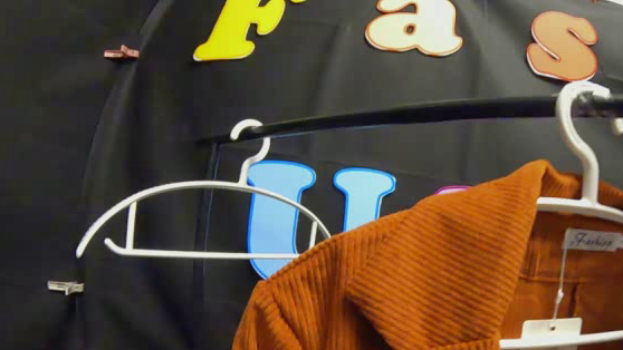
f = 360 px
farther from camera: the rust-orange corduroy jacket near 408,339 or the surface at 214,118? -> The surface at 214,118
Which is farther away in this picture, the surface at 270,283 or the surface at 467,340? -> The surface at 270,283
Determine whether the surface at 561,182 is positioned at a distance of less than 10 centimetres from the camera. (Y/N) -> N
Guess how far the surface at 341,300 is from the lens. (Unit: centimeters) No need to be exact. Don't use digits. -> Seventeen centimetres
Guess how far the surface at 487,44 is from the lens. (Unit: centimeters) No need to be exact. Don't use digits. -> Seventy-four centimetres
